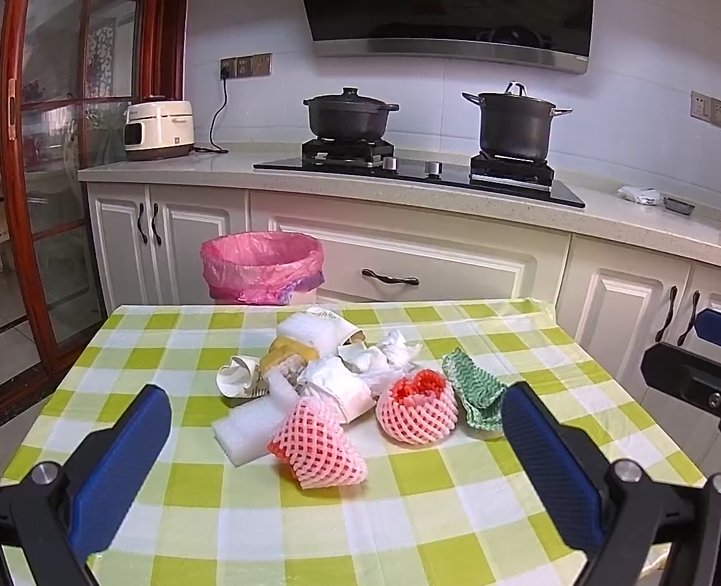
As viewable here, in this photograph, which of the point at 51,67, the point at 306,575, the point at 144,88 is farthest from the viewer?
the point at 144,88

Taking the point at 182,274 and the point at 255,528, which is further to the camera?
the point at 182,274

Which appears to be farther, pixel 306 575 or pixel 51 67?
pixel 51 67

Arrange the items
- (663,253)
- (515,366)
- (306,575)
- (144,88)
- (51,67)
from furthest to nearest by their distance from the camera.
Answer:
(144,88)
(51,67)
(663,253)
(515,366)
(306,575)

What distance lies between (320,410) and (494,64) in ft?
4.051

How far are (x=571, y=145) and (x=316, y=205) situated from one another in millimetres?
875

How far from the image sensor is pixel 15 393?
1128 millimetres

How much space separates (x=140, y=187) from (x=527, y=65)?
1.294 meters

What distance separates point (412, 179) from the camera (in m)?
0.841

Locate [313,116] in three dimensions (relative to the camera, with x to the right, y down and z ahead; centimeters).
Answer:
(-12.9, -49.1, 104.0)

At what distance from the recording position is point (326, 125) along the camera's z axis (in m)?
1.022

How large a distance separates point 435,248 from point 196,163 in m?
0.769

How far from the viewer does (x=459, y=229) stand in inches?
31.22

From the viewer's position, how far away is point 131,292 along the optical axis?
127.5 centimetres

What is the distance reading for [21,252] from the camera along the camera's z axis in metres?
1.063

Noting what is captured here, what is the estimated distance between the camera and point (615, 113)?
102.3 cm

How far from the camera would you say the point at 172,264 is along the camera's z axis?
1134 millimetres

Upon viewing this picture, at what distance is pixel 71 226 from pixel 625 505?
177.3 centimetres

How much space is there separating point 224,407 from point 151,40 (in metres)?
1.733

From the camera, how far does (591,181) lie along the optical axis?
1137 millimetres

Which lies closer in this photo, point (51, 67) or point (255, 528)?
point (255, 528)

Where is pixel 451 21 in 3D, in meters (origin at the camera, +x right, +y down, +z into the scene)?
(0.286, -0.805, 0.979)

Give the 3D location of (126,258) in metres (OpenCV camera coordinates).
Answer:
(-0.806, -0.113, 1.216)
